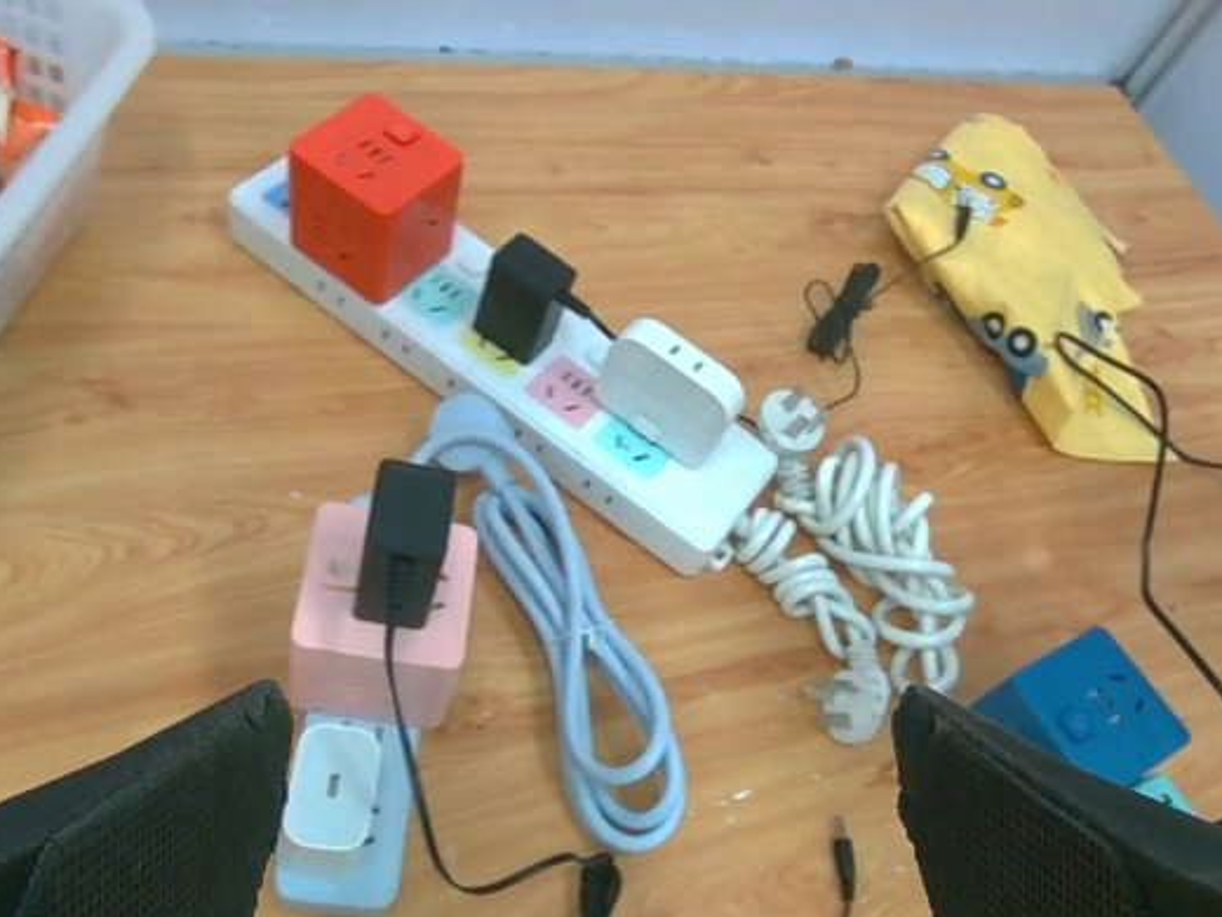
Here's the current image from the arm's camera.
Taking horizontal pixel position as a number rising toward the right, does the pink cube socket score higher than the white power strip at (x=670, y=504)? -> No
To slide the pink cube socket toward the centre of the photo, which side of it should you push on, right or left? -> Left
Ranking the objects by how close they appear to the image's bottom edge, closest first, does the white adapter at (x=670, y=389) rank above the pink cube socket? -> No
